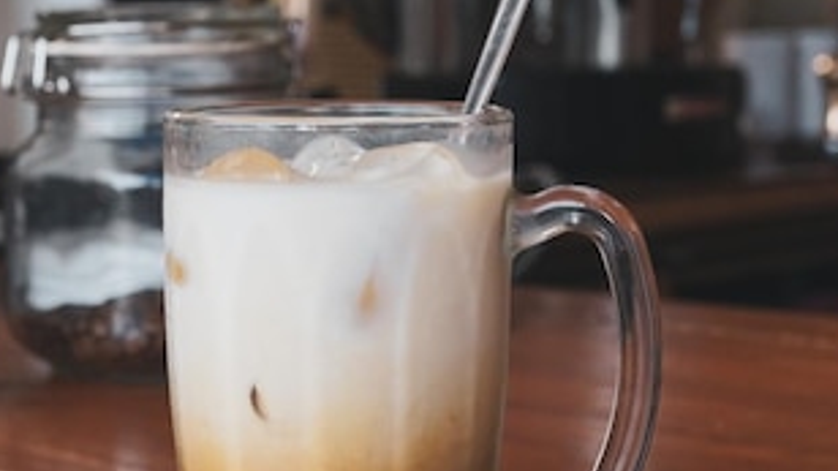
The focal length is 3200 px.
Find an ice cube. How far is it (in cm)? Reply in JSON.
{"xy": [409, 164], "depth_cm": 79.7}
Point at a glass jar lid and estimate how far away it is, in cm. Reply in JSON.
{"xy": [151, 53], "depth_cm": 109.4}
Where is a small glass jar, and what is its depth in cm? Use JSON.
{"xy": [112, 167], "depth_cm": 109.4}
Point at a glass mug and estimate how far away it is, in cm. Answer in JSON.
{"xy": [371, 363], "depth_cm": 79.3}
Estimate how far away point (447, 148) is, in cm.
80.2
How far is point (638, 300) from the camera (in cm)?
81.4
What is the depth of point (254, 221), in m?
0.795
